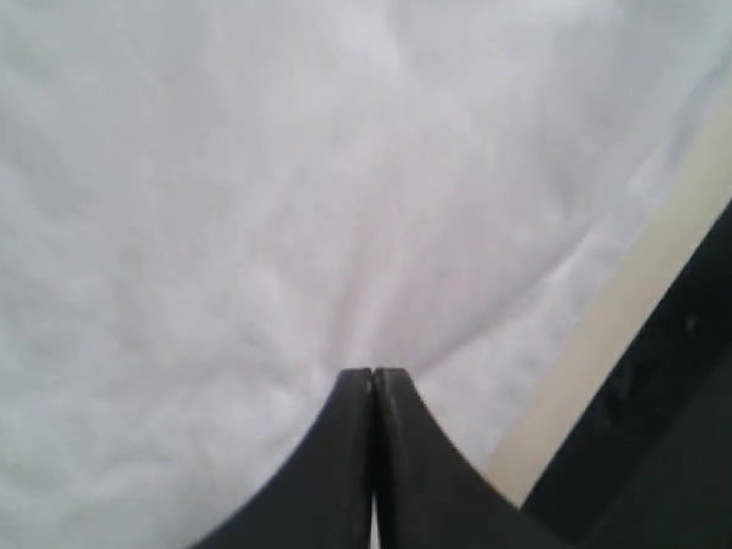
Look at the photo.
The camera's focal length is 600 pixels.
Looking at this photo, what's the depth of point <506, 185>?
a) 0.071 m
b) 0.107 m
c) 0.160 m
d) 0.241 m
c
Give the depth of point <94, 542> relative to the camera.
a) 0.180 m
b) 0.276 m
a
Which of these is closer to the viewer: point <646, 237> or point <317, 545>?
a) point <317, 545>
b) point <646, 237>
a
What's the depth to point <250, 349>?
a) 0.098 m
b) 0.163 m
b
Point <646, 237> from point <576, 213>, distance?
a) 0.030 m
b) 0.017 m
a
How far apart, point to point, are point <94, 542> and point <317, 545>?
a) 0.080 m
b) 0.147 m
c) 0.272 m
b
